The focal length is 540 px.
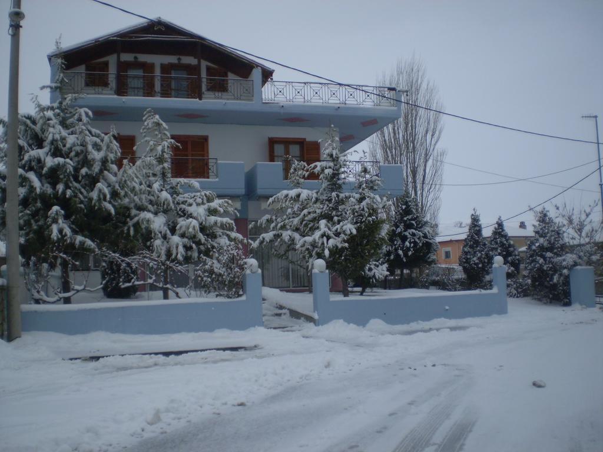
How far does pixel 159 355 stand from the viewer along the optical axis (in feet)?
35.1

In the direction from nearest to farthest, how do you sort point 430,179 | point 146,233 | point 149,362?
point 149,362 < point 146,233 < point 430,179

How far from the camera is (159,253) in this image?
1455 centimetres

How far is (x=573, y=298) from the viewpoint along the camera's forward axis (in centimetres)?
1955

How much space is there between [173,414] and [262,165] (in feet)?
47.8

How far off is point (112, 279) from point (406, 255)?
13332mm

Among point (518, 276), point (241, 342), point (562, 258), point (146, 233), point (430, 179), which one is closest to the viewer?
point (241, 342)

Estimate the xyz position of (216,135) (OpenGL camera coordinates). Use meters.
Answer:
(-3.51, 3.78, -22.33)

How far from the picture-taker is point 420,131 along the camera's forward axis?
29609mm

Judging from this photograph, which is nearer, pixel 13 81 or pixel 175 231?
pixel 13 81

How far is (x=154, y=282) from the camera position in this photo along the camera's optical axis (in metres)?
14.3

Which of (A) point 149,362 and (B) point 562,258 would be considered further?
(B) point 562,258

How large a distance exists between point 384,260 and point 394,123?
921 cm

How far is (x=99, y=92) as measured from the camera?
21203mm

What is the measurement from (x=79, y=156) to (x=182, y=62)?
10386mm

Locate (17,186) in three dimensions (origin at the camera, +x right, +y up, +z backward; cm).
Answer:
(-598, 84, -1131)

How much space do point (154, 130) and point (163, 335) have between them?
6502 mm

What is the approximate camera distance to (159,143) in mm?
15922

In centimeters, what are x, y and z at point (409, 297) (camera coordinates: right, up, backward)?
(311, -206, -1549)

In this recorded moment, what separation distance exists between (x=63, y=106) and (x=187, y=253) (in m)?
5.12

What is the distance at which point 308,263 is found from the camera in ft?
53.5

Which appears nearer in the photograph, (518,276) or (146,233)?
(146,233)

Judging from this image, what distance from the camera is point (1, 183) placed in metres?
13.1
